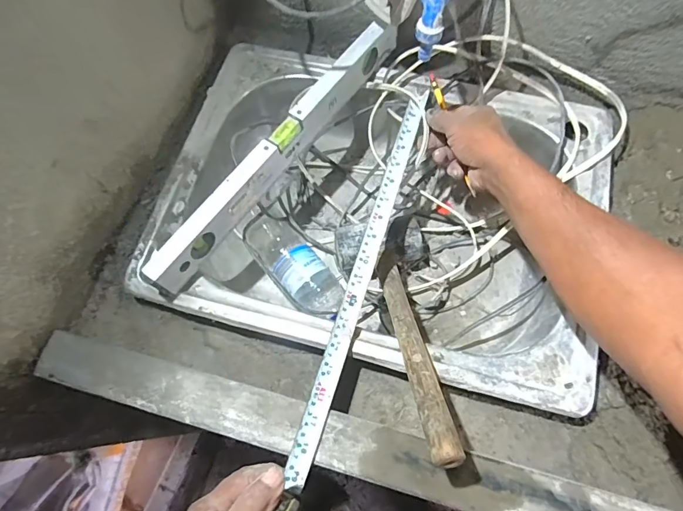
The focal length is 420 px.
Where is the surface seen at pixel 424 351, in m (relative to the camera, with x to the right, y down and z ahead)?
(0.085, 0.098, 0.427)

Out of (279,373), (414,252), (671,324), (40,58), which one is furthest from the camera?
(414,252)

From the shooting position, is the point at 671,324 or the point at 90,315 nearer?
the point at 671,324

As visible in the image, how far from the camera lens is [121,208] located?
0.536 metres

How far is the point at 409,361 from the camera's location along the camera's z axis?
0.416 metres

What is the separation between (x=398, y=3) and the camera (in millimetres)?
496

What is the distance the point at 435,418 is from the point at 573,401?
0.544ft

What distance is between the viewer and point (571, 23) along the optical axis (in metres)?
0.526

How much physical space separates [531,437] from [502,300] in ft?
0.629

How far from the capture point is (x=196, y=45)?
0.597m

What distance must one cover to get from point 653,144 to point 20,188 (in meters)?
0.747

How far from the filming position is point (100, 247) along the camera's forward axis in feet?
1.700

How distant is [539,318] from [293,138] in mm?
380

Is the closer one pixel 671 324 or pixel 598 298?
pixel 671 324

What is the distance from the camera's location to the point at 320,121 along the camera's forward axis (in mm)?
539

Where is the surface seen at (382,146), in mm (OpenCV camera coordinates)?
(66, -176, 673)

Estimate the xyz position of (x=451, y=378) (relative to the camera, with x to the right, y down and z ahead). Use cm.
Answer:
(11.5, 12.9, 43.5)

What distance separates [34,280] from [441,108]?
512 millimetres

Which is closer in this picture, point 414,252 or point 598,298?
point 598,298

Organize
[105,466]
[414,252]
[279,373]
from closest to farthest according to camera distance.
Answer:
[279,373], [414,252], [105,466]

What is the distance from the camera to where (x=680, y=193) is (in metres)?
0.543

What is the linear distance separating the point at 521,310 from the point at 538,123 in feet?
0.827

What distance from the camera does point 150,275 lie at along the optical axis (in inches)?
17.31
